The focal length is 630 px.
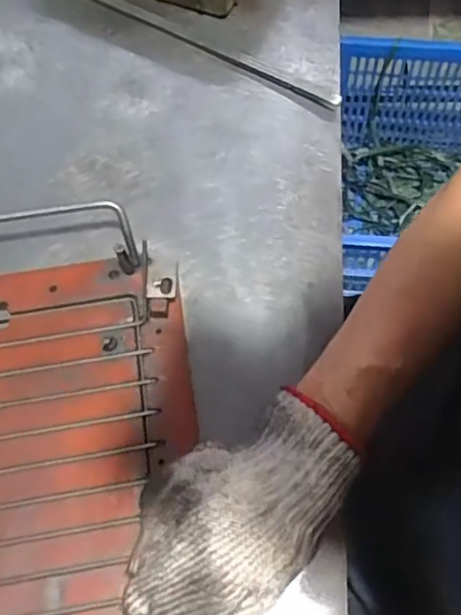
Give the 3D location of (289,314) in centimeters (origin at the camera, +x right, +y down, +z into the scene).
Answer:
(4.2, 0.4, 44.4)

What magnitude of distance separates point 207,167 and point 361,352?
0.721 ft

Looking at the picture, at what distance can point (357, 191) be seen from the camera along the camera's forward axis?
124.0 cm

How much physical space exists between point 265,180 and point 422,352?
0.207 m

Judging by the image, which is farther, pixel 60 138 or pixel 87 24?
pixel 87 24

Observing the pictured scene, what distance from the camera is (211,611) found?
28.6 cm

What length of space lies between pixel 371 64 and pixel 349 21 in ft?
1.548

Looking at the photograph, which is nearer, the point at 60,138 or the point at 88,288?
the point at 88,288

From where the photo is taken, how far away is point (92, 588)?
0.372 meters

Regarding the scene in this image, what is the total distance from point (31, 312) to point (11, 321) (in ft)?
0.045

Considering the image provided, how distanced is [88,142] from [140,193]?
0.066 m

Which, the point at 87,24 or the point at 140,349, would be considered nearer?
the point at 140,349

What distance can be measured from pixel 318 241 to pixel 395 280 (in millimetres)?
124

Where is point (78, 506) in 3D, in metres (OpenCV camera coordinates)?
(-0.090, 0.117, 0.388)

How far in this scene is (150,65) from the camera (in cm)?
52.8

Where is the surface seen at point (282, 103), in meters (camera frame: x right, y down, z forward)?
(0.043, -0.168, 0.506)

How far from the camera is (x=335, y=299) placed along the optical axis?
0.448 m

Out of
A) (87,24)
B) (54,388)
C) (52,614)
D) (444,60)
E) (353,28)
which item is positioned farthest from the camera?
(353,28)

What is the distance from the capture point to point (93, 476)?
1.293 ft

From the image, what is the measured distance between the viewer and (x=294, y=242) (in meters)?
0.463

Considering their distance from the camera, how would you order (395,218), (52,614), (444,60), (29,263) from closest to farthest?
(52,614)
(29,263)
(444,60)
(395,218)

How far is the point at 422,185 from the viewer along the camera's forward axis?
1.227 m

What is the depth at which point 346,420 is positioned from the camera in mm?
334
